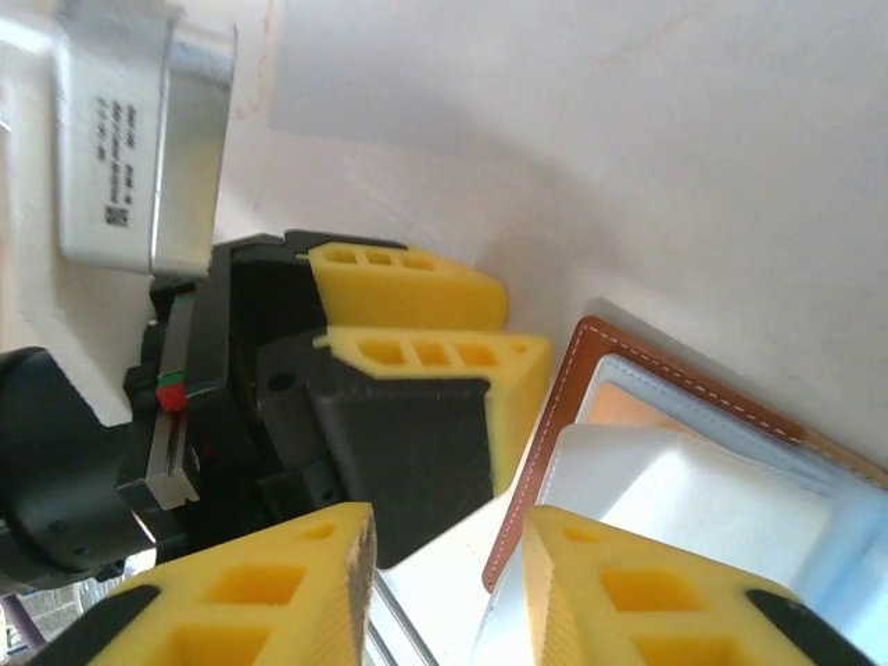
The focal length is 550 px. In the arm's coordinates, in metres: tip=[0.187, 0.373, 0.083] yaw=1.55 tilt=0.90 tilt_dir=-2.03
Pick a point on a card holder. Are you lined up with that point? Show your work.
Card holder: at (666, 458)
Spot straight below the gripper: (648, 445)
Gap right in the picture ≈ 0.004 m
Gap up in the picture ≈ -0.003 m
Picture right, in the arm's axes = (cos(yaw), sin(yaw)) = (cos(1.55), sin(1.55)) = (0.021, 1.000)
Picture up, in the arm's axes = (-sin(yaw), cos(yaw)) = (-1.000, 0.021)
Move = gap right * picture right + gap up * picture up = 0.004 * (0.021, 1.000) + (-0.003) * (-1.000, 0.021) = (0.003, 0.004) m
Goal = tip + move = (0.187, 0.373) + (0.003, 0.004) = (0.190, 0.377) m
Length of the move = sqrt(0.003^2 + 0.004^2) = 0.005 m
Lined up (within 0.02 m)? 0.005 < 0.02, so yes
